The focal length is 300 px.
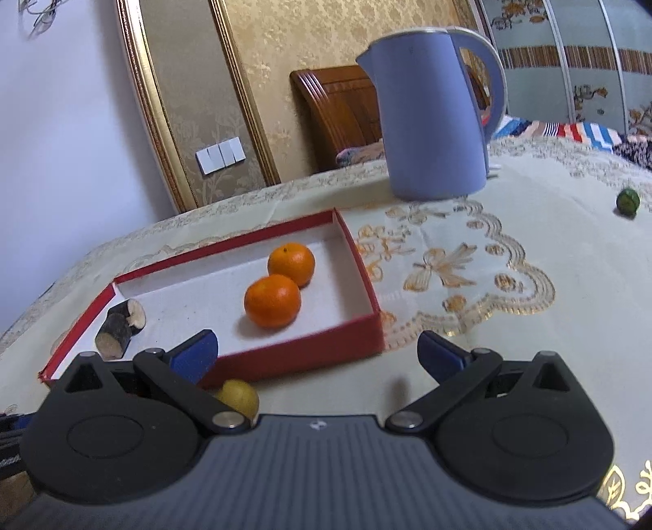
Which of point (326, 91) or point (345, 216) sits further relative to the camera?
point (326, 91)

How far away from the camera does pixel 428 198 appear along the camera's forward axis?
376mm

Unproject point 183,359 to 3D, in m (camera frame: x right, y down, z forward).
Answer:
(-0.049, 0.037, 0.100)

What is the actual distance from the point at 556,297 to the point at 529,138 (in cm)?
59.2

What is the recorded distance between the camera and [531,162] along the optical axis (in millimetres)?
409

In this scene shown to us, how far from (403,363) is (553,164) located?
1.513 ft

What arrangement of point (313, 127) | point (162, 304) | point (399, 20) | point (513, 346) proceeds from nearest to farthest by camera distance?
1. point (513, 346)
2. point (162, 304)
3. point (313, 127)
4. point (399, 20)

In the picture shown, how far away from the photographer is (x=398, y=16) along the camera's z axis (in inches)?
55.96

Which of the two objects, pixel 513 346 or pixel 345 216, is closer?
pixel 513 346

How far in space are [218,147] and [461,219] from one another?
3.052 feet

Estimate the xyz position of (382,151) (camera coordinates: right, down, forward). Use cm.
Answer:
(24.6, -40.9, 108.8)

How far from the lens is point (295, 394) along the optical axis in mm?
172

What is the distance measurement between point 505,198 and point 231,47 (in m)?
1.082

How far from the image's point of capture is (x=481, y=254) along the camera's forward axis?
0.238 meters

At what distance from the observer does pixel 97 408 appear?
0.049 m

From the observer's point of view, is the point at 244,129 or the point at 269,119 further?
the point at 269,119

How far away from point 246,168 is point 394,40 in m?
0.870

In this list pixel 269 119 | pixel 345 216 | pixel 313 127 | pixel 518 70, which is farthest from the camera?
pixel 518 70

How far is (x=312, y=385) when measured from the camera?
0.175 m

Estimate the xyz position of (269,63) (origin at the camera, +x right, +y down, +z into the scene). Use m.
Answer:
(-0.200, -0.819, 1.073)

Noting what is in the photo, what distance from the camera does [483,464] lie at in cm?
3.9

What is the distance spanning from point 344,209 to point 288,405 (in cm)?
30.7

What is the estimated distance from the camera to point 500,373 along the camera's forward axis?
75 mm
